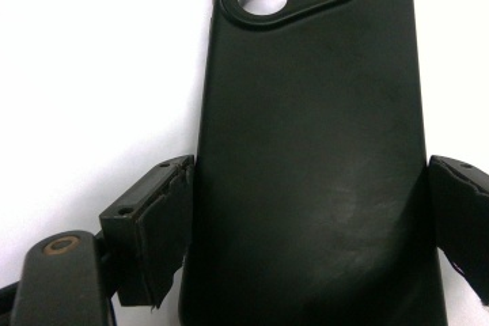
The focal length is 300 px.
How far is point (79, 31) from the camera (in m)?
0.12
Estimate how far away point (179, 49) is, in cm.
11.8
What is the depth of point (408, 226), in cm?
7.9
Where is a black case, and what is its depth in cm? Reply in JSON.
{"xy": [313, 253], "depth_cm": 7.7}
